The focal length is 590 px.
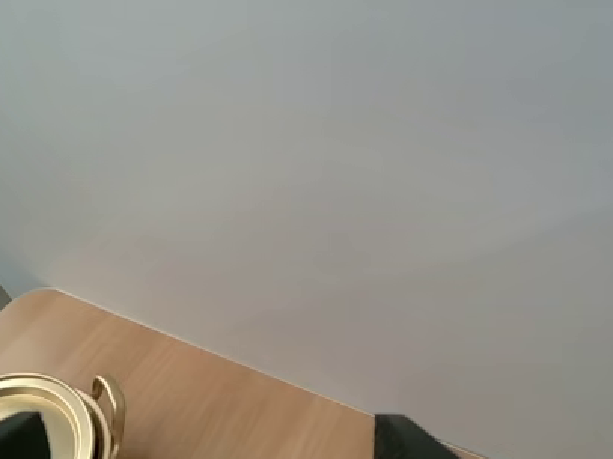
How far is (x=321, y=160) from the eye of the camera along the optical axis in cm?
35.5

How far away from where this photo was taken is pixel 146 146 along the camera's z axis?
429 mm

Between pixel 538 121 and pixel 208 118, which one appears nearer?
pixel 538 121

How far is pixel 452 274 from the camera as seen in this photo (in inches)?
14.45

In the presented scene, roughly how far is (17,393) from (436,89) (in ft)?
1.468

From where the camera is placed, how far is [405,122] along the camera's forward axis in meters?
0.309

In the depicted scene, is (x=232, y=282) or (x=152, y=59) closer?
(x=152, y=59)

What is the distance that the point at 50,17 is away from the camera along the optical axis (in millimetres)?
384

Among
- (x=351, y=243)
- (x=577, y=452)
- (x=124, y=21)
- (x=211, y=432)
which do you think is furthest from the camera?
(x=211, y=432)

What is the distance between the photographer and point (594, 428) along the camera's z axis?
39.8 centimetres

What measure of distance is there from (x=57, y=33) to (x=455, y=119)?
0.269m

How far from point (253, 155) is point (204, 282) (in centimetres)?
18.2

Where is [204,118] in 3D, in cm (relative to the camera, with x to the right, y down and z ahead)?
(-6.6, -7.1, 38.0)

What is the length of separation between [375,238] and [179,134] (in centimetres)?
15.0

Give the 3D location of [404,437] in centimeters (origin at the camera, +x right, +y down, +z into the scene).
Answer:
(1.7, 3.6, 9.9)

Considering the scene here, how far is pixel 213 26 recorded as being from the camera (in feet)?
1.076

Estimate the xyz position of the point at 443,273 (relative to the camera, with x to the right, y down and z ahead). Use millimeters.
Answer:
(85, 28, 370)

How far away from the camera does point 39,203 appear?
0.578 m

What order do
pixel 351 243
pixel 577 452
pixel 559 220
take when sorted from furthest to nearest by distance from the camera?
pixel 577 452
pixel 351 243
pixel 559 220

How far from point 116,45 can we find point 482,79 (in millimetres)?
228

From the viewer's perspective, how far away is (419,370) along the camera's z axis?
455 mm

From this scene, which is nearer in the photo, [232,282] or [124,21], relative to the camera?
[124,21]

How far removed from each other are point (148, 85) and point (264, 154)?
9.0 centimetres
